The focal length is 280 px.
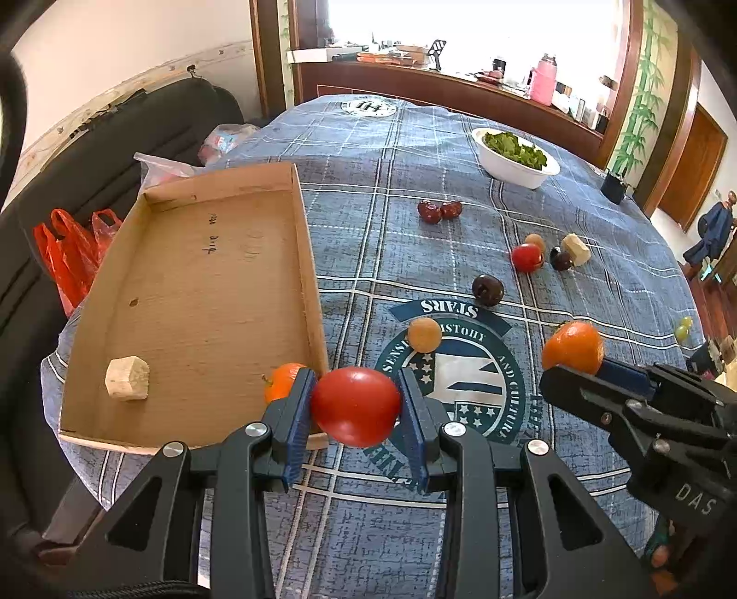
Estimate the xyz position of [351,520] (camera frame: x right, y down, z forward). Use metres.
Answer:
(-0.002, 0.126, 0.129)

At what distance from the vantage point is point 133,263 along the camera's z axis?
0.782ft

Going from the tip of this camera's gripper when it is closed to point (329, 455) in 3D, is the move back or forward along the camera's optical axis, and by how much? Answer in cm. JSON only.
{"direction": "forward", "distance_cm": 2.6}

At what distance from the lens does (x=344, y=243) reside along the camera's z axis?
0.269 meters

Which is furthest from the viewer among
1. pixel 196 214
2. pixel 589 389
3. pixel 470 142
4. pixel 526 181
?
pixel 470 142

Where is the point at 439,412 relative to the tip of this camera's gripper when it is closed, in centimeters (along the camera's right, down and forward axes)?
(2.9, 0.2, -4.3)

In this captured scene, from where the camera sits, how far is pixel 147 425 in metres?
0.149

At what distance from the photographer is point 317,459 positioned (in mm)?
155

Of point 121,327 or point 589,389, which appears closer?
point 589,389

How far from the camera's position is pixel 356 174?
0.343 m

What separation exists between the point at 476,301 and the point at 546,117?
788mm

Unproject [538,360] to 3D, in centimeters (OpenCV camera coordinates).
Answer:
(15.1, 4.8, 19.5)

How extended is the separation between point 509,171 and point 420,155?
0.140m

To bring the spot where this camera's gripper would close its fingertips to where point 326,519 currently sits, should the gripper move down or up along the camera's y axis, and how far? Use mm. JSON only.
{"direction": "down", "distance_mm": 90}

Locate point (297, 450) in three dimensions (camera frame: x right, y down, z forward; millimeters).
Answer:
(-18, 46, 79)

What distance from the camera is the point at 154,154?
0.763 metres

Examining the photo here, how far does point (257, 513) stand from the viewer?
0.161 feet

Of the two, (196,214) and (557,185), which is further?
(557,185)

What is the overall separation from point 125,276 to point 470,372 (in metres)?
0.335

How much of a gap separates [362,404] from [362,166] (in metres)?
0.328

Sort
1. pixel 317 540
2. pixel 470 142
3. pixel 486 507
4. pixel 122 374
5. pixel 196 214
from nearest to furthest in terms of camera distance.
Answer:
pixel 486 507 < pixel 317 540 < pixel 122 374 < pixel 196 214 < pixel 470 142

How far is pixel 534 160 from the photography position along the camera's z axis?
0.313 metres

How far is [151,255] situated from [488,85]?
3.140ft

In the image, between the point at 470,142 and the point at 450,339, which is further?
the point at 470,142

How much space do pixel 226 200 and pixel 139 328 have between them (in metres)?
0.185

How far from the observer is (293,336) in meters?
0.204

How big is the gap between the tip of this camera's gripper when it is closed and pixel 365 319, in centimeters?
9.1
